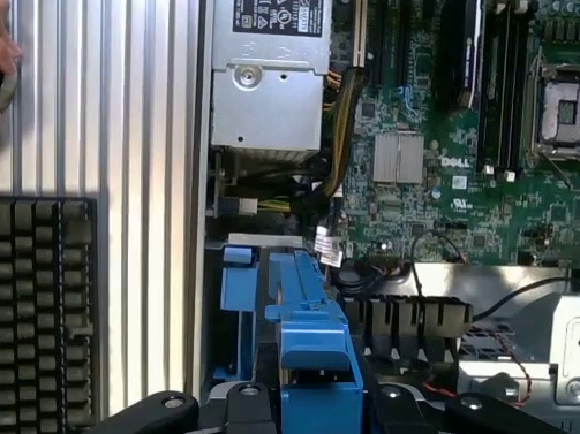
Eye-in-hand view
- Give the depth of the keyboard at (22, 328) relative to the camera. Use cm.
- 39.0 centimetres or so.
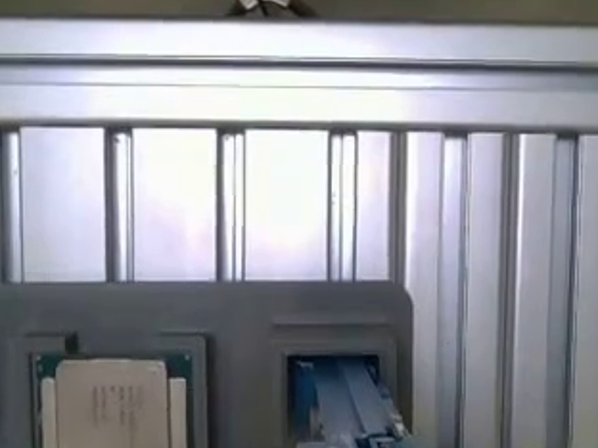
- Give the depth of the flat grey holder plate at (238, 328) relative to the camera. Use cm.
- 26.3 centimetres or so.
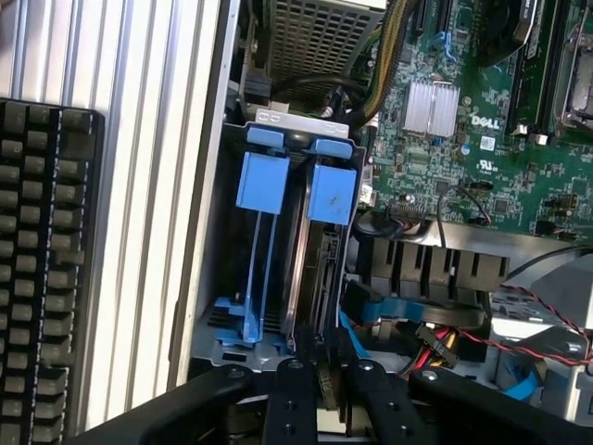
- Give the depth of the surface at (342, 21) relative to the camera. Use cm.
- 17.7 centimetres or so.
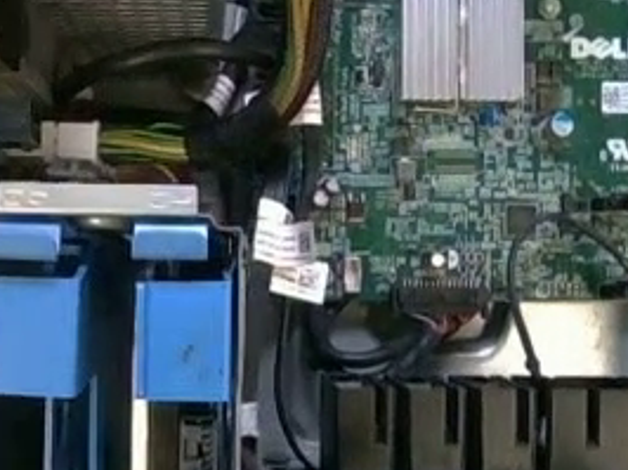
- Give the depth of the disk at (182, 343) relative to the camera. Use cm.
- 20.3 centimetres or so.
